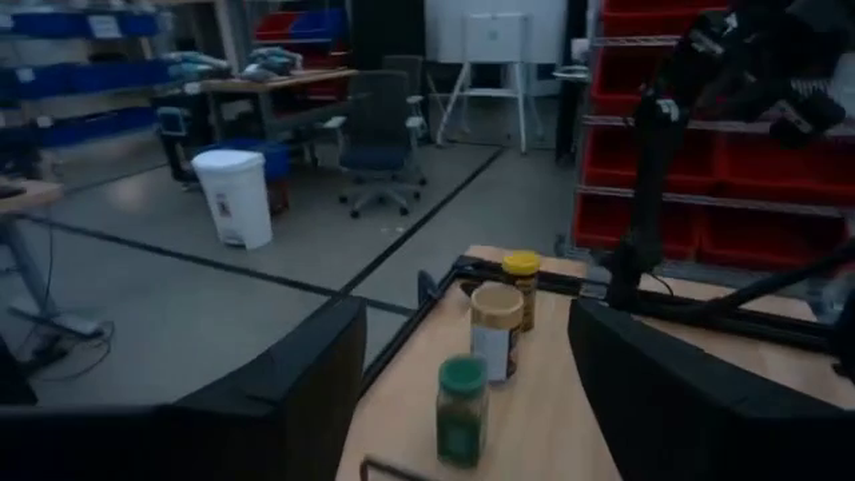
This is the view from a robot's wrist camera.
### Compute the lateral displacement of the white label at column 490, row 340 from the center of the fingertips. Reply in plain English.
The horizontal offset in the image from the tool tip to the white label at column 490, row 340 is 5.5cm to the right.

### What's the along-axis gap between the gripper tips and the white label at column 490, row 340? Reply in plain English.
Projected onto the approach axis, the distance from the fingertips to the white label at column 490, row 340 comes to 31.9cm.

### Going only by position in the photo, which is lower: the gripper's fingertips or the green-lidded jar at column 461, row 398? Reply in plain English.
The green-lidded jar at column 461, row 398 is lower in the photo.

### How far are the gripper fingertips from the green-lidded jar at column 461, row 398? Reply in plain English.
The separation between the fingertips and the green-lidded jar at column 461, row 398 measures 29.6cm.

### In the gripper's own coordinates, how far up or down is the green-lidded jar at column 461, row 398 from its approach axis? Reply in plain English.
In the gripper frame, the vertical correction needed to align with the green-lidded jar at column 461, row 398 is 20.3cm down.

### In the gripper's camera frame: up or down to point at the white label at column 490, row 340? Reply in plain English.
In my own camera frame, to point at the white label at column 490, row 340 I have to go down.

